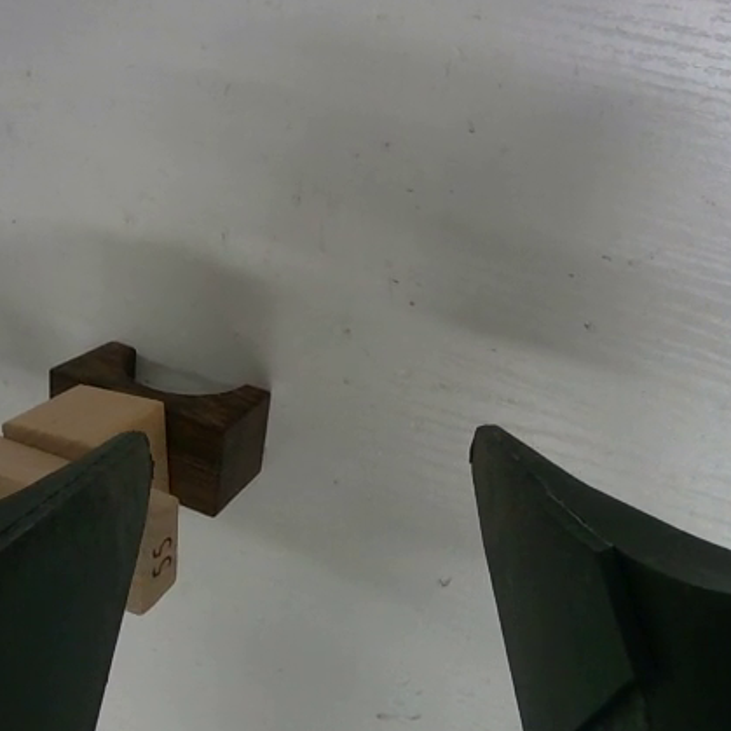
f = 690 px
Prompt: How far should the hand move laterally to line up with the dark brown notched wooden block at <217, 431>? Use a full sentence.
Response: The arm's lateral step to align the jaws with the dark brown notched wooden block at <217, 431> is 1.0 inches to the left.

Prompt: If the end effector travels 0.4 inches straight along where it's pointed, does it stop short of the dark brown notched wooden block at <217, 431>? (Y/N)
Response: Y

